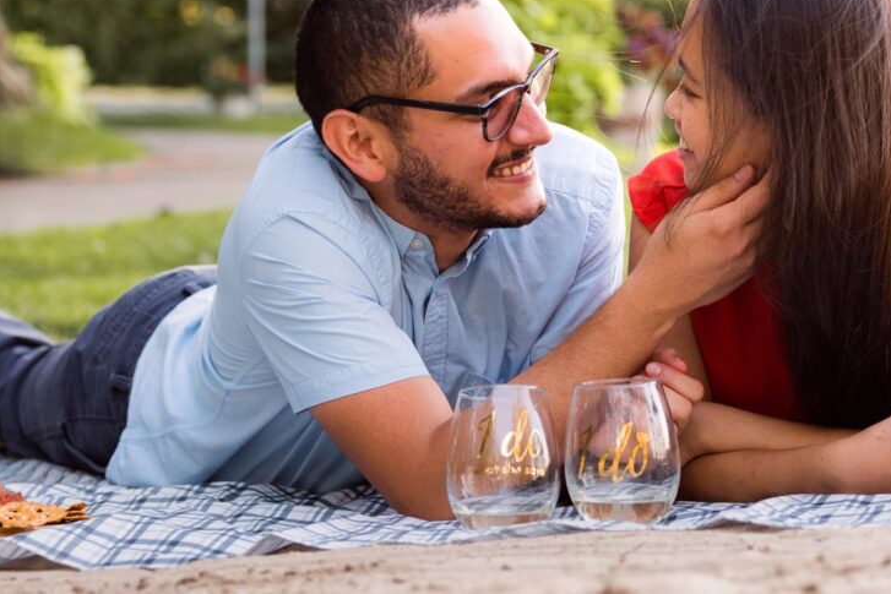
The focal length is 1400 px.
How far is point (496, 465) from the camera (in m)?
2.121
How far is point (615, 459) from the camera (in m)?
2.129
